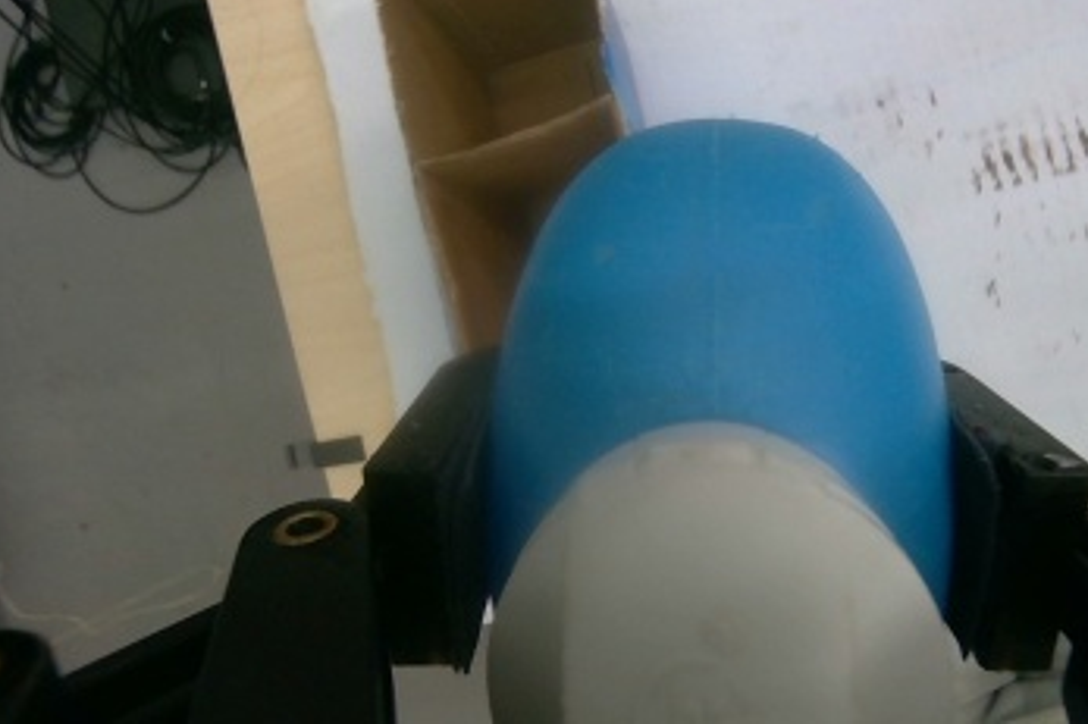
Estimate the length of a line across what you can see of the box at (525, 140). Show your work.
Real size ≈ 10.3 cm
Opposite edges: (412, 163), (630, 120)
Size in the image = √((630 - 412)² + (163 - 120)²) = 222 px
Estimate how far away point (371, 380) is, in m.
0.523
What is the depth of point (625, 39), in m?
0.452
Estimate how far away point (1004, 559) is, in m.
0.074
